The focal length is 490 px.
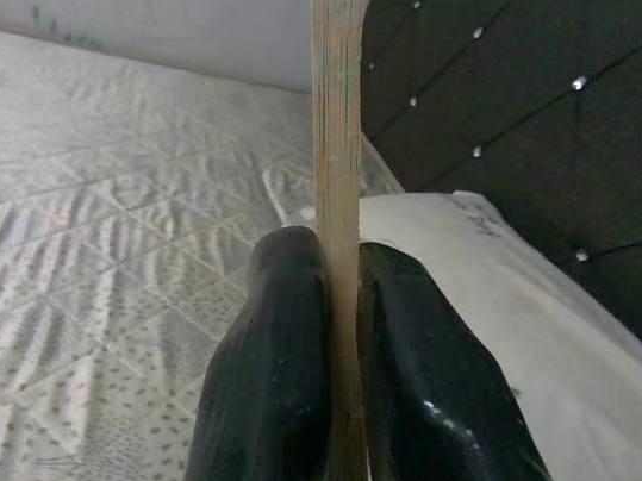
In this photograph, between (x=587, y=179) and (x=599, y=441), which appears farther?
(x=587, y=179)

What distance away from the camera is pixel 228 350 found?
6.7 centimetres

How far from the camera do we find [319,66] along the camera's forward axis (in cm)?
10.1

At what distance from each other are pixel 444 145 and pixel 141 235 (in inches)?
22.97

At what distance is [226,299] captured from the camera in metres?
0.64

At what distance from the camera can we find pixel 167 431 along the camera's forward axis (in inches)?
18.42

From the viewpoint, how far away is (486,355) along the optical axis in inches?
2.75

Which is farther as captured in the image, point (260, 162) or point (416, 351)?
point (260, 162)

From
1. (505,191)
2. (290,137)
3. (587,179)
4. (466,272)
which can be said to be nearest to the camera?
(466,272)

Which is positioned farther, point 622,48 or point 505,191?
point 505,191

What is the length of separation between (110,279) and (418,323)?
0.60 metres

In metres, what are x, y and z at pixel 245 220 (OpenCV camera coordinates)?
(-0.124, -0.033, 0.805)

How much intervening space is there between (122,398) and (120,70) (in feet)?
3.09

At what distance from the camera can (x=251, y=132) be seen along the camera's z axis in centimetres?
108.5

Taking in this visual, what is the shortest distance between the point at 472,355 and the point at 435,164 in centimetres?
93.6

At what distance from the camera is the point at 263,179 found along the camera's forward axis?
3.072 ft

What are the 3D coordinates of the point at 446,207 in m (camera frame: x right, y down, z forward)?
(0.175, -0.046, 0.688)

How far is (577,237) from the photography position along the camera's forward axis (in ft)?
2.17

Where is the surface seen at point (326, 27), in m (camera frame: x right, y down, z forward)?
(0.001, -0.044, 0.100)

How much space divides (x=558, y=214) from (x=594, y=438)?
0.36m

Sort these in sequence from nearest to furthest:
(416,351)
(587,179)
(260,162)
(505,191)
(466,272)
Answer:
1. (416,351)
2. (466,272)
3. (587,179)
4. (505,191)
5. (260,162)

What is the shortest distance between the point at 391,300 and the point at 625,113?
671 millimetres

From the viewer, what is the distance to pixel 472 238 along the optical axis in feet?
2.01
